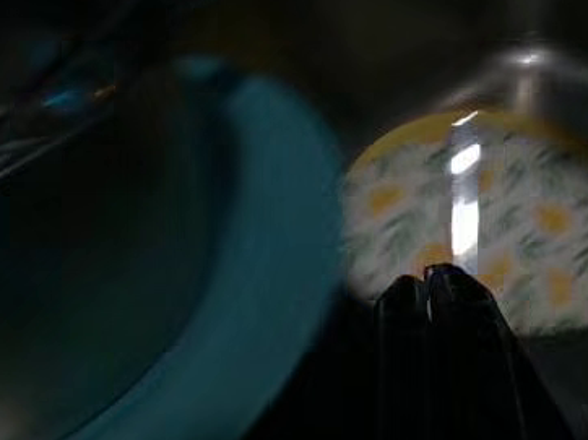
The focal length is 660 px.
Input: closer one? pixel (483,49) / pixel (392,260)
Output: pixel (392,260)
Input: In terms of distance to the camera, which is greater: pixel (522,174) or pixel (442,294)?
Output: pixel (522,174)
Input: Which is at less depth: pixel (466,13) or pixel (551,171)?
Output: pixel (551,171)
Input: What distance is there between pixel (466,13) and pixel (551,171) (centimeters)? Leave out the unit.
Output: 19.8
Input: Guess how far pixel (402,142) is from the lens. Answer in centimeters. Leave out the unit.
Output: 42.6
